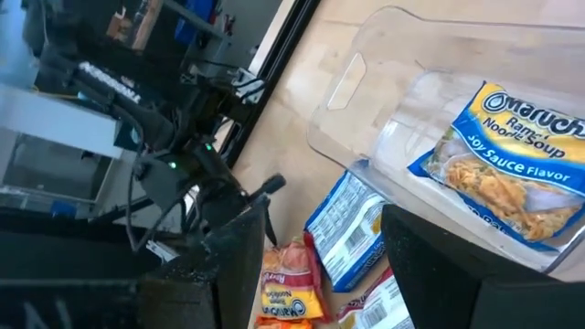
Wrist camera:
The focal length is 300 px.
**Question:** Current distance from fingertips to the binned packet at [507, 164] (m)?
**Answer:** 0.209 m.

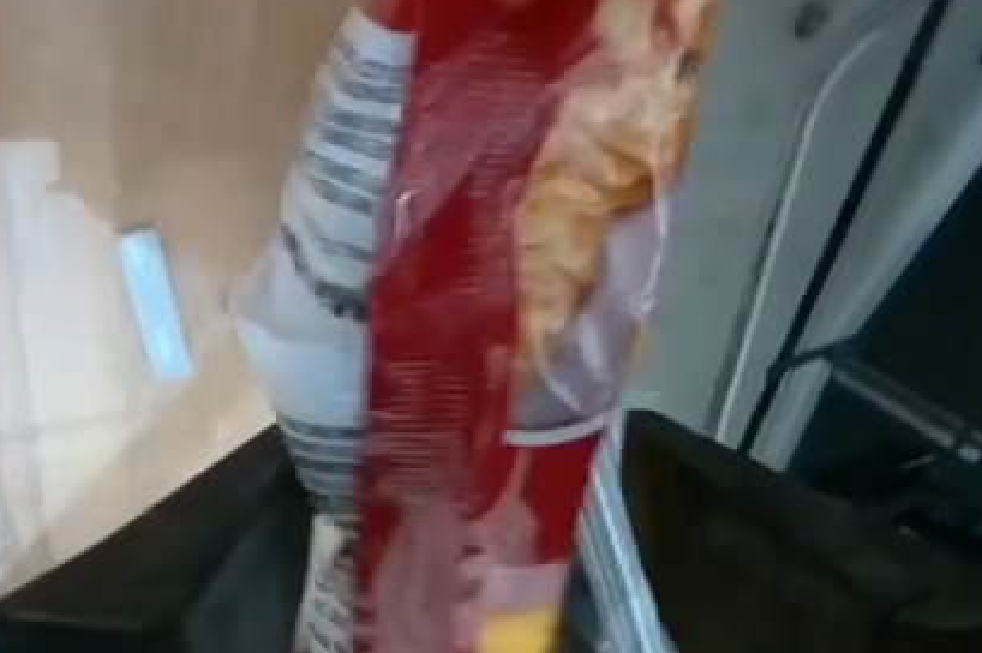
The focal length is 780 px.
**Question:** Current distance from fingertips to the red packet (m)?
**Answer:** 0.038 m.

